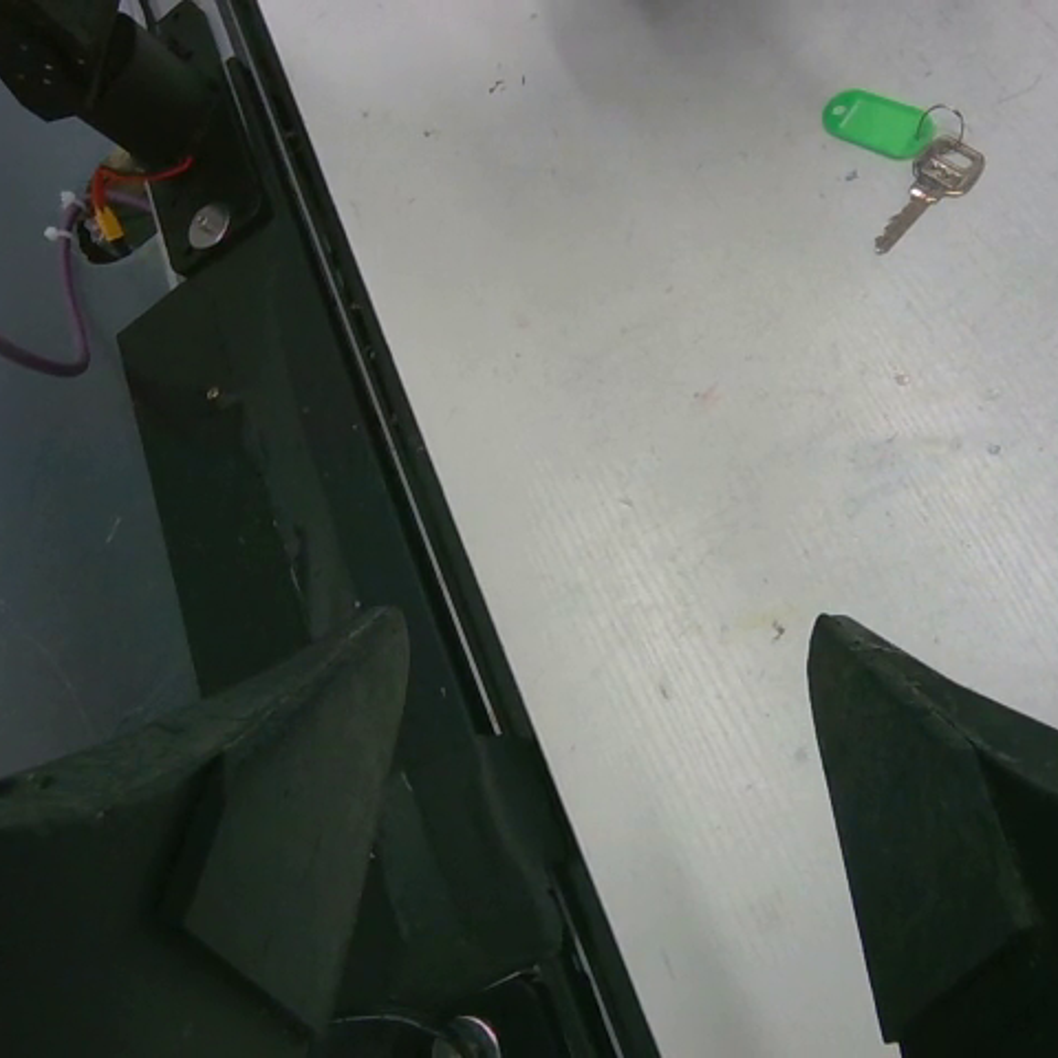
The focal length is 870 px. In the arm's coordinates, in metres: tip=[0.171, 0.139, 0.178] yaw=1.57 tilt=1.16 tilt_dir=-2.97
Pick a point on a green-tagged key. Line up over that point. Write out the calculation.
Green-tagged key: pixel (884, 126)
Going straight down, the gripper lands at: (802, 701)
Gap right in the image ≈ 0.046 m
Gap up in the image ≈ 0.231 m
Image right, in the arm's axes = (cos(yaw), sin(yaw)) = (cos(1.57), sin(1.57)) = (0.001, 1.000)
Image up, in the arm's axes = (-sin(yaw), cos(yaw)) = (-1.000, 0.001)
Move = gap right · image right + gap up · image up = 0.046 · (0.001, 1.000) + 0.231 · (-1.000, 0.001) = (-0.231, 0.046) m
Goal = tip + move = (0.171, 0.139) + (-0.231, 0.046) = (-0.060, 0.185) m
Length of the move = √((-0.231)² + 0.046²) = 0.236 m
Already lined up (within 0.02 m)? 0.236 ≥ 0.02, so no
